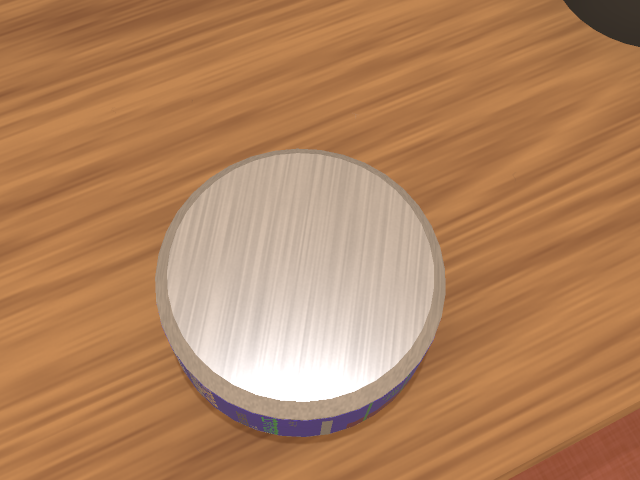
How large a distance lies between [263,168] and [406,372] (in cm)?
7.5

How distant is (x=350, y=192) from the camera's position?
228 mm

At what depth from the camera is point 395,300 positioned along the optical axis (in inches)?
8.44

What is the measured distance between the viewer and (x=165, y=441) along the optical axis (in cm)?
23.1

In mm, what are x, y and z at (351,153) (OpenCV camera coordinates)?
(11, -31, 275)

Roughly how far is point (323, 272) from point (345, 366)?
0.03m

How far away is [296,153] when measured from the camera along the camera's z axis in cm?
23.3

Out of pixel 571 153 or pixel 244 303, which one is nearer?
pixel 244 303

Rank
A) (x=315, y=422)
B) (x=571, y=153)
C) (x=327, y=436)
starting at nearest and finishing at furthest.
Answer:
(x=315, y=422)
(x=327, y=436)
(x=571, y=153)

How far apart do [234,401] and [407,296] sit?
56 millimetres

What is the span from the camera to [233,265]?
0.22m

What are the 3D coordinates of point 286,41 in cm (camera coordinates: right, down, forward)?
(-1.3, -7.7, 29.5)

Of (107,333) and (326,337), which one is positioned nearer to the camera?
(326,337)

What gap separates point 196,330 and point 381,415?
0.219ft

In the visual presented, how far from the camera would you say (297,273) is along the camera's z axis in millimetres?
217

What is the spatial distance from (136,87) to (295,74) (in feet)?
0.20

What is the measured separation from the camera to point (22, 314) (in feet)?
0.81

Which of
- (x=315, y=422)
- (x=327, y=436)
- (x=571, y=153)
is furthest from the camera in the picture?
(x=571, y=153)

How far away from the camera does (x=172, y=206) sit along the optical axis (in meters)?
0.26

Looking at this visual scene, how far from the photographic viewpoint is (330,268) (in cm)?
21.8

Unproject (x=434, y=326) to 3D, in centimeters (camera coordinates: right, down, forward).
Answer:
(3.3, 2.5, 21.5)
